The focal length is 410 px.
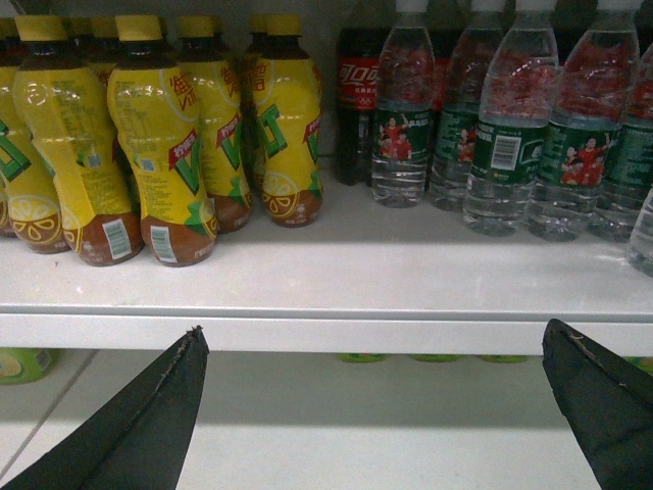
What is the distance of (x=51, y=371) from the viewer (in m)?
0.605

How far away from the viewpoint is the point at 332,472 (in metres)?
0.484

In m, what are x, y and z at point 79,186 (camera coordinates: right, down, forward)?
(-0.216, -0.059, 0.345)

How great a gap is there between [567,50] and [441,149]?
150 mm

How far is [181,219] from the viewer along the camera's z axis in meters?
0.360

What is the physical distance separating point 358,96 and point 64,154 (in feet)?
1.030

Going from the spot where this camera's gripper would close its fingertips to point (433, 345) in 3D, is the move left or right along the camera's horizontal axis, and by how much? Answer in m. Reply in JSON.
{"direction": "right", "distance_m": 0.072}

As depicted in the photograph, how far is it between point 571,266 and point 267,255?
0.294 meters

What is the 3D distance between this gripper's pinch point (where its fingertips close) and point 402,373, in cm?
54.4

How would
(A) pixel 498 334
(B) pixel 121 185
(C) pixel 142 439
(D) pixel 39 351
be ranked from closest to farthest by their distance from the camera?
(C) pixel 142 439 < (A) pixel 498 334 < (B) pixel 121 185 < (D) pixel 39 351

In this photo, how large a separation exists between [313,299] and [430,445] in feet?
0.962

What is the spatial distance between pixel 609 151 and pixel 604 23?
110mm

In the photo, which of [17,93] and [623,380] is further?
[17,93]

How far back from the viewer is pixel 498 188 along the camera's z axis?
16.21 inches

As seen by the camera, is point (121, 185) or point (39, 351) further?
point (39, 351)

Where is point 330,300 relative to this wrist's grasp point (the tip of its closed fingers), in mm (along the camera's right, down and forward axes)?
(-13, 15, 248)

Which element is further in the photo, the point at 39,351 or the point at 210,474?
the point at 39,351

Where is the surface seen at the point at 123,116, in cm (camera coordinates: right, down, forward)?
(-16.0, -10.6, 31.1)

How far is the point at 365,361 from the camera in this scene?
24.76 inches

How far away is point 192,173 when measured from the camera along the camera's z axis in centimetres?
35.3

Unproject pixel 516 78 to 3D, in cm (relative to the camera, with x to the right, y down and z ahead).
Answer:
(16.4, -16.0, 36.6)

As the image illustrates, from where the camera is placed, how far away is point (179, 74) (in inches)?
12.61

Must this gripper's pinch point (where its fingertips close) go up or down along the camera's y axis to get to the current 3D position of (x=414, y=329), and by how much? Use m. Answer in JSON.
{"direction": "down", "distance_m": 0.037}

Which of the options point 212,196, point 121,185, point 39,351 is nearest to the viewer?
point 121,185

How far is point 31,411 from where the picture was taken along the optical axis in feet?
1.812

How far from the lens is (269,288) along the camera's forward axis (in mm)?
363

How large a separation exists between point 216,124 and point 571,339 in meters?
0.362
